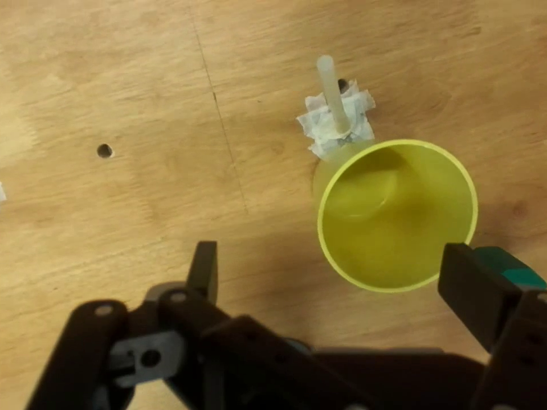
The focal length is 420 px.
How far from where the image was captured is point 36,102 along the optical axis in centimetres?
25.4

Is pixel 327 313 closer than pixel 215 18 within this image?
No

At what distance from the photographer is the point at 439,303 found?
0.311m

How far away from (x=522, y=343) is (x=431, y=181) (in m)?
0.153

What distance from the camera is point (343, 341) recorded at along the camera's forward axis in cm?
31.5

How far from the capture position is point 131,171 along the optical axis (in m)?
0.270

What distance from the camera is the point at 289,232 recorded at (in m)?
0.288

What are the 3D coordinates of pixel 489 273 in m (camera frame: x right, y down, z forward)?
(0.067, 0.021, 0.134)

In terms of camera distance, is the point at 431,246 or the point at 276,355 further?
the point at 431,246

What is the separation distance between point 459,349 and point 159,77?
290mm

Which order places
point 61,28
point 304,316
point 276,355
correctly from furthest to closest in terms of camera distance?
point 304,316 → point 61,28 → point 276,355

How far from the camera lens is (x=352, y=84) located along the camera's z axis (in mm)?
262

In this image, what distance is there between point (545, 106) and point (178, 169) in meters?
0.237

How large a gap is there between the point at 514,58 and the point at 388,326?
19.6 cm

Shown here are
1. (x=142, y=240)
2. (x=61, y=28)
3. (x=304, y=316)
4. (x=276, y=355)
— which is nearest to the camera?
(x=276, y=355)

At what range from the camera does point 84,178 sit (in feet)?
0.883

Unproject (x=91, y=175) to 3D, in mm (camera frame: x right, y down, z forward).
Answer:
(-120, -19, 269)

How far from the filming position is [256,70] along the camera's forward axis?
25.7 centimetres

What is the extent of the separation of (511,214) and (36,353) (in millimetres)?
355

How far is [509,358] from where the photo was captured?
87mm

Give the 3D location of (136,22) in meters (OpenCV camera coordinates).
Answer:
(-0.082, -0.109, 0.245)

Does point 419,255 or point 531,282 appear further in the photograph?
point 531,282
